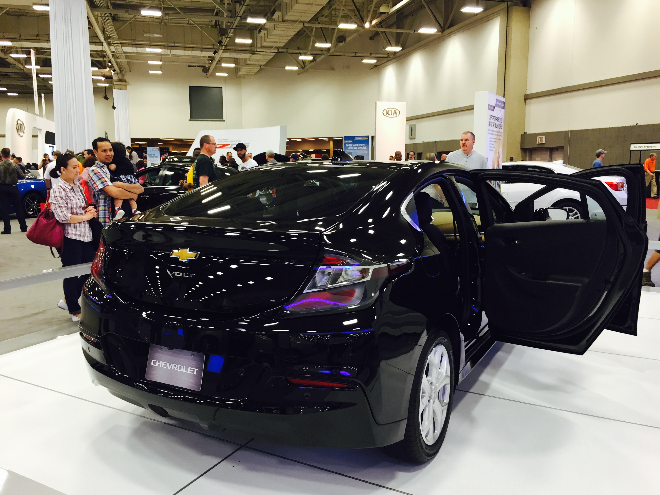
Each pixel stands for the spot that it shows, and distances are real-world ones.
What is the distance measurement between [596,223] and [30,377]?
3355 mm

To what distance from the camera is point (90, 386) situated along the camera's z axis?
2943mm

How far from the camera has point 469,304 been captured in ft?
8.17

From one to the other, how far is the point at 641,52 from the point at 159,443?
15.6m

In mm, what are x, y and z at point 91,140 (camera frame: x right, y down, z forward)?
(-4701, -2110, 9922)

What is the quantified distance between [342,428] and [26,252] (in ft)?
26.5

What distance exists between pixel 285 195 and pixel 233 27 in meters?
19.1

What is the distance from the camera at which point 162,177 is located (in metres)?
9.83

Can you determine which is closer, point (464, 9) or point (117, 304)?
point (117, 304)

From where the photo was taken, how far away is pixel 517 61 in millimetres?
16797

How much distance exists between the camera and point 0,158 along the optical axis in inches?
426

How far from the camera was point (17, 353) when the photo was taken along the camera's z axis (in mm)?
3477

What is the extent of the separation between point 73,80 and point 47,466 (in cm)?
920

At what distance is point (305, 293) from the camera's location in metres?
1.70

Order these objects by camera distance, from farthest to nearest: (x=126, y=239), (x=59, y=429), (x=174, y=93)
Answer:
(x=174, y=93)
(x=59, y=429)
(x=126, y=239)

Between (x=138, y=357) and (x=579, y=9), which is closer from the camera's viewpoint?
(x=138, y=357)

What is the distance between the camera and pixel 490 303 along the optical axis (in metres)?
2.65

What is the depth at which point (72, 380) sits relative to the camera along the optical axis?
3.03 m

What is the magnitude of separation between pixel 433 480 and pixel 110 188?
3.53m

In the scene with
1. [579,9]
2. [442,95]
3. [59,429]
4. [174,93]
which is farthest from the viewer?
[174,93]

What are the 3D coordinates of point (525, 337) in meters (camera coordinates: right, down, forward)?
(1.02, 0.47, 2.62)

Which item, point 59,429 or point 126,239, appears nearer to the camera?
point 126,239

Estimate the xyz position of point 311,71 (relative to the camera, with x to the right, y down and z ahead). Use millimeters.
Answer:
(-949, -9139, 26109)
